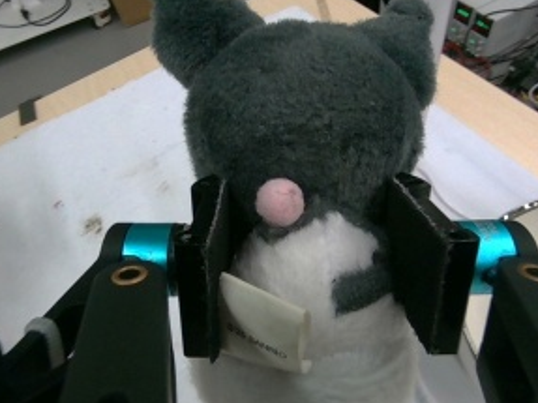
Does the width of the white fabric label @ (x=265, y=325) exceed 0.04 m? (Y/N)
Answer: N
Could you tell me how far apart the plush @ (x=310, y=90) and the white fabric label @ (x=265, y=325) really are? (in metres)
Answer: Approx. 0.05 m
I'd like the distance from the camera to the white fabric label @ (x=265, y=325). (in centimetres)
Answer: Approx. 8 cm
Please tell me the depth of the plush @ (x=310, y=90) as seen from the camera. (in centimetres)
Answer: Approx. 8 cm
